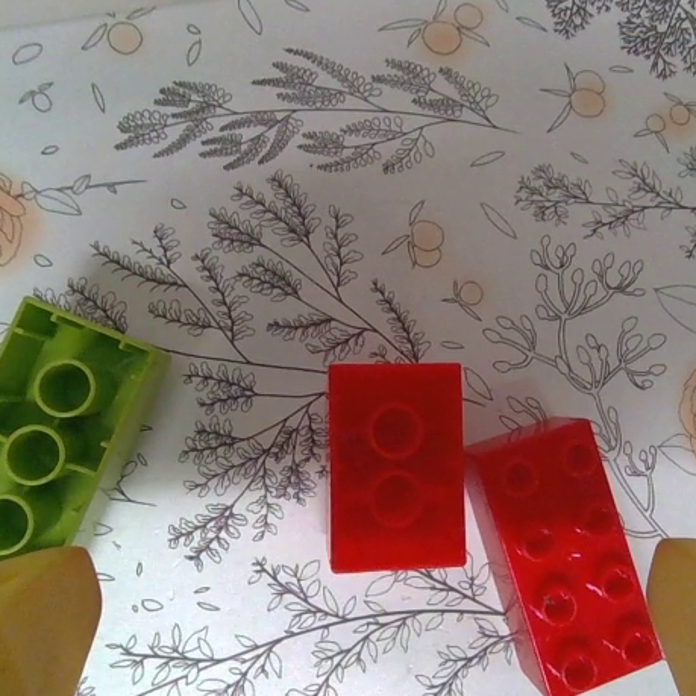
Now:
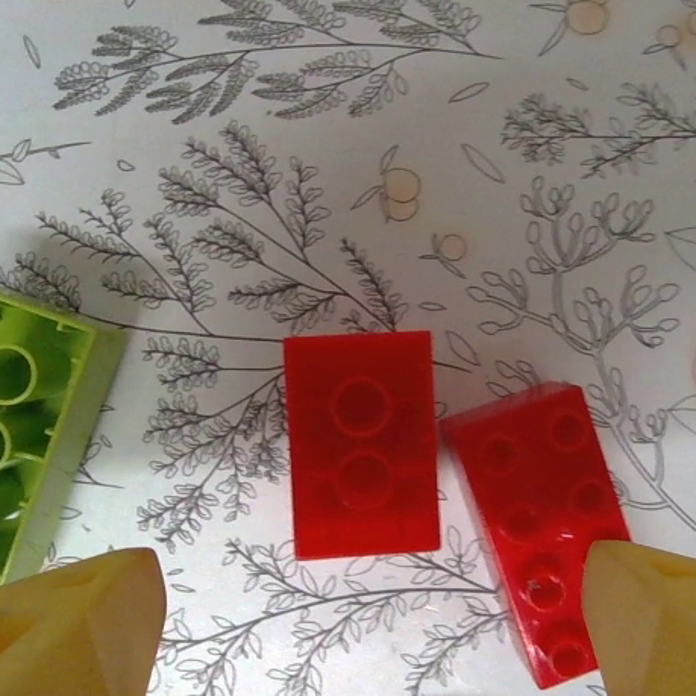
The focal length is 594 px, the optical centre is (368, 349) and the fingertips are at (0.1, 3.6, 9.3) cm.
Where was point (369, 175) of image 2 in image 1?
[398, 225]
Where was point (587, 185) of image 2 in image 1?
[588, 245]
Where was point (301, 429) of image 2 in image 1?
[340, 449]
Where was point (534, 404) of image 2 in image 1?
[550, 432]
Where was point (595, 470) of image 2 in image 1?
[603, 495]
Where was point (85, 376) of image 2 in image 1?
[139, 393]
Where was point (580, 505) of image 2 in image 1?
[589, 527]
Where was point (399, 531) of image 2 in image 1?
[426, 548]
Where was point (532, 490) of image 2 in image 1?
[548, 512]
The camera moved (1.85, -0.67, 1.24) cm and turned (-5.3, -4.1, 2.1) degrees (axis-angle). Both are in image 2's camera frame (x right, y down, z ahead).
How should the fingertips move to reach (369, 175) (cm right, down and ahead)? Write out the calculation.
Match in image 1: (398, 225)
Lens distortion: small
Without the rotation = (398, 225) rotated by (5.3, 4.1, -2.1) degrees = (436, 164)
Shift in x = 436 - 369 = 67 px
Pixels from centre = 436 - 368 = 68 px
Depth = (focal length × move right - pixels from centre × move ahead) / shift = (594 × 1.85 - 68 × 1.24) / 67 = (1098.9 - 84.32) / 67 = 1014.58 / 67 = 15.1 cm
Right of the camera = (x - centre x) × depth / focal length = (369 - 368) × 15.1 / 594 = 0.0 cm
Down from the camera = (y - centre y) × depth / focal length = (175 - 349) × 15.1 / 594 = -4.4 cm
Offset = (right, down, depth) - fingertips = (0.0, -4.4, 15.1) - (0.1, 3.6, 9.3) = (-0.1, -8.0, 5.8) cm
If I closed now, would that point be between the fingertips? no
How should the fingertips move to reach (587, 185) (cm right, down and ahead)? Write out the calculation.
Match in image 1: (588, 245)
Lens distortion: small
Without the rotation = (588, 245) rotated by (5.3, 4.1, -2.1) degrees = (638, 174)
Shift in x = 638 - 587 = 51 px
Pixels from centre = 638 - 368 = 270 px
Depth = (focal length × move right - pixels from centre × move ahead) / shift = (594 × 1.85 - 270 × 1.24) / 51 = (1098.9 - 334.8) / 51 = 764.1 / 51 = 15.0 cm
Right of the camera = (x - centre x) × depth / focal length = (587 - 368) × 15.0 / 594 = 5.5 cm
Down from the camera = (y - centre y) × depth / focal length = (185 - 349) × 15.0 / 594 = -4.1 cm
Offset = (right, down, depth) - fingertips = (5.5, -4.1, 15.0) - (0.1, 3.6, 9.3) = (5.4, -7.7, 5.7) cm
If I closed now, would that point be between the fingertips? no
